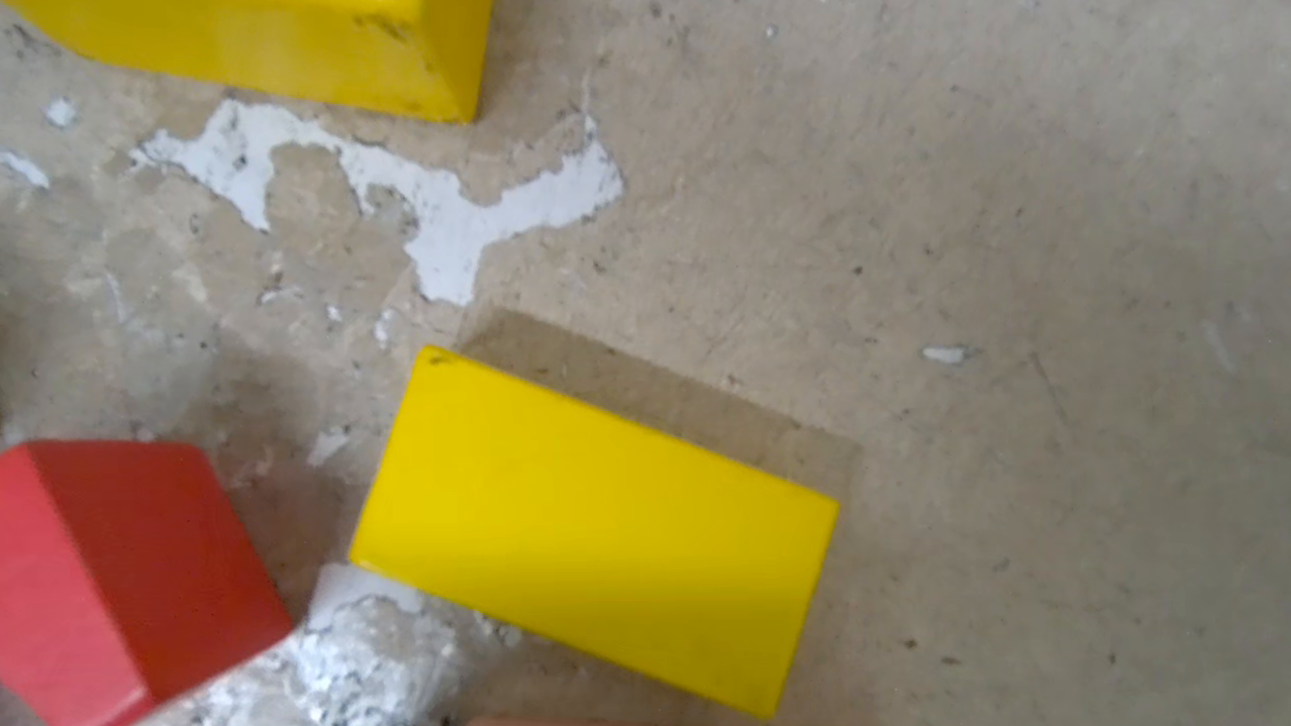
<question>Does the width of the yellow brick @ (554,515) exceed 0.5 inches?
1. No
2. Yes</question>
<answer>2</answer>
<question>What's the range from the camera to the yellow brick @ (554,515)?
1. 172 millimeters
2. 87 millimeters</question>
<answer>2</answer>
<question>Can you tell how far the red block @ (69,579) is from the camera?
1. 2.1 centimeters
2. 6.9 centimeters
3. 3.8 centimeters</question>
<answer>2</answer>
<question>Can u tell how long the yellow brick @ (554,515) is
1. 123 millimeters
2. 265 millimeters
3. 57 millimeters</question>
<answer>3</answer>
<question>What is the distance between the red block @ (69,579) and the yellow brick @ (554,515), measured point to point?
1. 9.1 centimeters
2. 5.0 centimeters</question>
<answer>2</answer>
